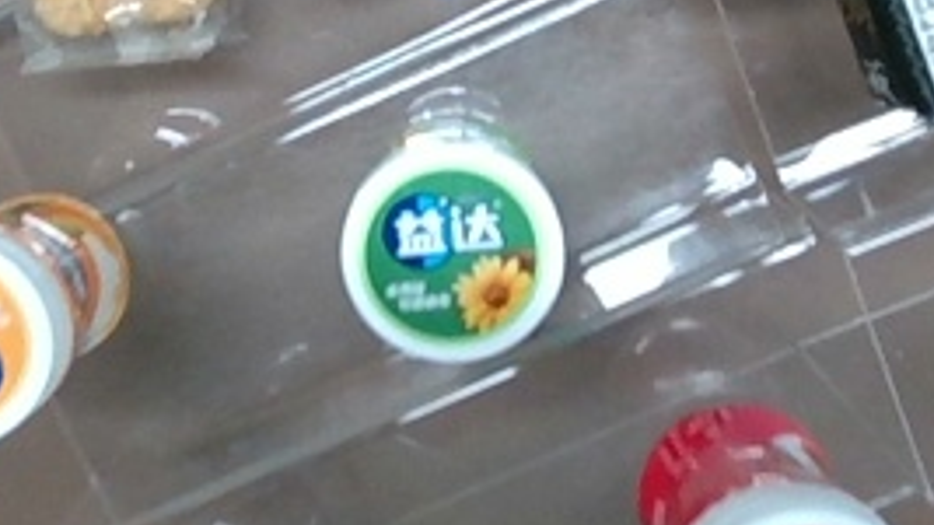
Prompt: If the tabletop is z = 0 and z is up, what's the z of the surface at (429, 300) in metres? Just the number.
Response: 0.167

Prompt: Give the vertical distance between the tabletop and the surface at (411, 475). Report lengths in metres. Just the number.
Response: 0.000

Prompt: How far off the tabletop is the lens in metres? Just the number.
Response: 0.496

